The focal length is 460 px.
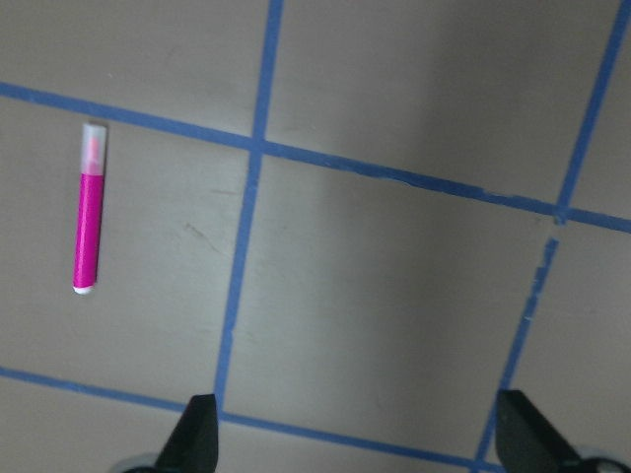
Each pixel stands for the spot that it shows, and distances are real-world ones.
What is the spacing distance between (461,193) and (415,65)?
0.336 ft

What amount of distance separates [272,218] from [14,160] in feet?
0.670

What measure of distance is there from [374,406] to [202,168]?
0.831 ft

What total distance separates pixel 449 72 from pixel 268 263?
201 mm

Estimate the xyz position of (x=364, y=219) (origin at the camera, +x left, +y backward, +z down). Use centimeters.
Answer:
(-3.7, -36.3, -1.5)

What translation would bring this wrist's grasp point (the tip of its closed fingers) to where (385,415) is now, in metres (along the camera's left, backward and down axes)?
(-0.048, -0.251, 0.102)

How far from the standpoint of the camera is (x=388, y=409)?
0.409 metres

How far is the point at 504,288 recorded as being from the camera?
14.83 inches

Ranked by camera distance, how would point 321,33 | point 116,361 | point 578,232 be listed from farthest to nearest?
point 116,361, point 578,232, point 321,33

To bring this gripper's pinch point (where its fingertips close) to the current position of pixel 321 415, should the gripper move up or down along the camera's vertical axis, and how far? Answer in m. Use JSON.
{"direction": "down", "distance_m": 0.102}

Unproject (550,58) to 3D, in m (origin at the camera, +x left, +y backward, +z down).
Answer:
(-0.168, -0.329, -0.130)

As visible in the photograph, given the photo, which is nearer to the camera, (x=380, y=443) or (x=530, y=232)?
(x=530, y=232)

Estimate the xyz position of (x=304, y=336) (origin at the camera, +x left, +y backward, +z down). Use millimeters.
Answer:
(12, -392, 84)

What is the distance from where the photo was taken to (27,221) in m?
0.366

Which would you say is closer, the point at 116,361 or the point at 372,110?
the point at 372,110

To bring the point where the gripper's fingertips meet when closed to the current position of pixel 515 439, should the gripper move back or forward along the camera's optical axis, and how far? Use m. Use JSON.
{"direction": "back", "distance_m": 0.029}

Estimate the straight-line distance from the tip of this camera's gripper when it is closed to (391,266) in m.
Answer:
0.221

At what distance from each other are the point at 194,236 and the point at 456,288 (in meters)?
0.218

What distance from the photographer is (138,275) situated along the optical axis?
0.378 meters

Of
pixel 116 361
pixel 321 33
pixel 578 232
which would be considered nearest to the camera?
pixel 321 33

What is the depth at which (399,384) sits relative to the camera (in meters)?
0.403

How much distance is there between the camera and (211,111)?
0.342 meters

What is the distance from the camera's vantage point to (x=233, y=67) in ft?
1.095

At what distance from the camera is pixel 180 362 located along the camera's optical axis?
0.400 m

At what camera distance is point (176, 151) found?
13.79 inches

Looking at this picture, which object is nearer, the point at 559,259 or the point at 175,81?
the point at 175,81

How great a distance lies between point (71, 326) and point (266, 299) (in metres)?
0.170
